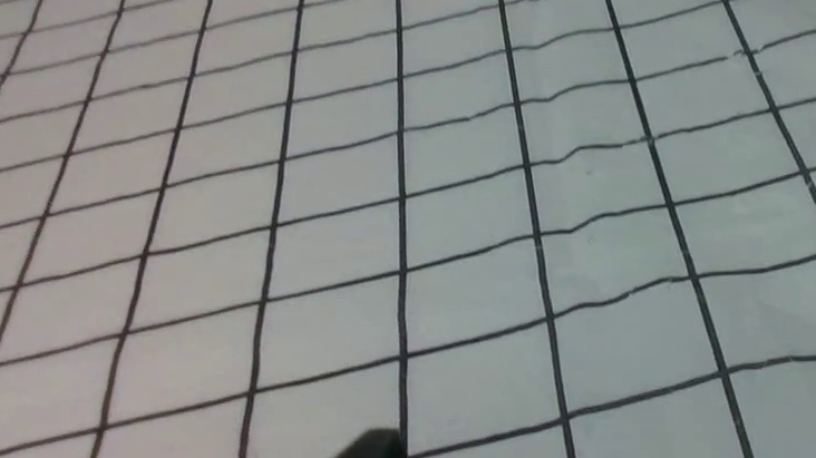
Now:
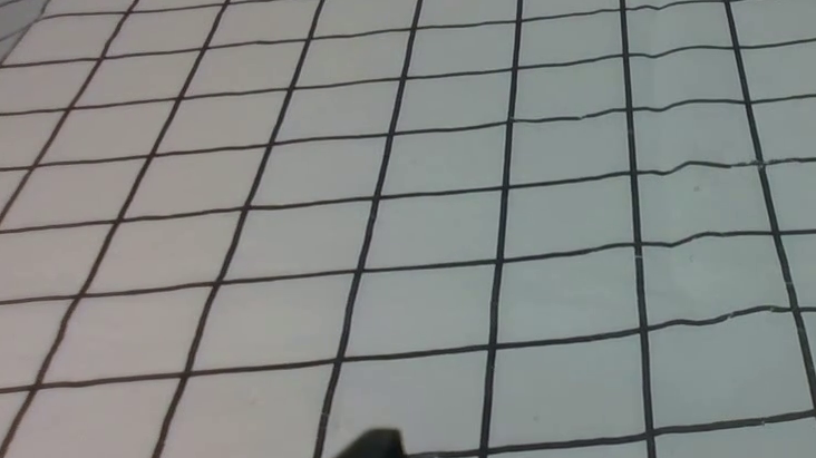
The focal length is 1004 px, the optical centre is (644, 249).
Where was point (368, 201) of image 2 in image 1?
[265, 230]
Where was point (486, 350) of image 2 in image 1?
[397, 361]
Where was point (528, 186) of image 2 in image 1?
[425, 193]
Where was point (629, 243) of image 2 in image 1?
[528, 235]
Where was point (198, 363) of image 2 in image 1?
[113, 416]
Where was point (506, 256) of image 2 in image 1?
[409, 266]
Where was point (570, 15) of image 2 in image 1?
[450, 17]
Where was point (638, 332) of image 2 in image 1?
[544, 321]
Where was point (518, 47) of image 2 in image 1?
[402, 56]
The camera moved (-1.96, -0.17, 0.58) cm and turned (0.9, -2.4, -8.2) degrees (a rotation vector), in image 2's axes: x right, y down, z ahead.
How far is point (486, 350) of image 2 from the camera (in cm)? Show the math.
Same point in image 1: (397, 361)
Lens distortion: small
Without the rotation = (397, 361) rotated by (-0.9, 2.4, 8.2) degrees = (426, 343)
Parallax in x = 426 - 486 = -60 px
Pixels from centre = 426 - 644 = -218 px
Depth = (focal length * move right - pixels from centre * move ahead) / parallax = (1004 * (-1.96) - (-218) * 0.58) / (-60) = (-1967.84 - (-126.44)) / (-60) = -1841.4 / (-60) = 30.7 cm
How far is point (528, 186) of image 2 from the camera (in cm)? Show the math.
Same point in image 1: (425, 193)
Lens distortion: small
Without the rotation = (425, 193) rotated by (-0.9, 2.4, 8.2) degrees = (478, 182)
Parallax in x = 478 - 528 = -50 px
Pixels from centre = 478 - 644 = -166 px
Depth = (focal length * move right - pixels from centre * move ahead) / parallax = (1004 * (-1.96) - (-166) * 0.58) / (-50) = (-1967.84 - (-96.28)) / (-50) = -1871.56 / (-50) = 37.4 cm
